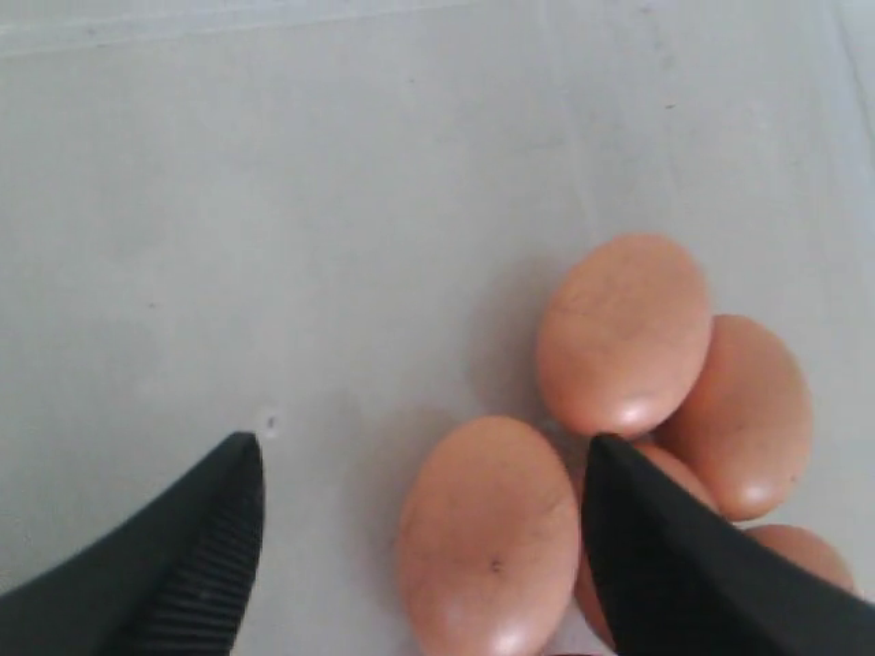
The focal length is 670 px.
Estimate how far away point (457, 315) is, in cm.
19.7
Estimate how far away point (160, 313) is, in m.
0.164
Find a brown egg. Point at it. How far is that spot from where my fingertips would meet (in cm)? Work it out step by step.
Where the fingertips would meet: pixel (432, 478), depth ≈ 12.0 cm
Brown egg: pixel (624, 335), depth ≈ 16.5 cm
Forward = object depth − fingertip depth = 16.5 − 12.0 = 4.5 cm
Right of the fingertips ≈ 4.7 cm
Down from the fingertips ≈ -2.3 cm
Total distance = √(forward² + right² + down²) = √(4.5² + 4.7² + (-2.3)²) = 6.9 cm
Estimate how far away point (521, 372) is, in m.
0.204
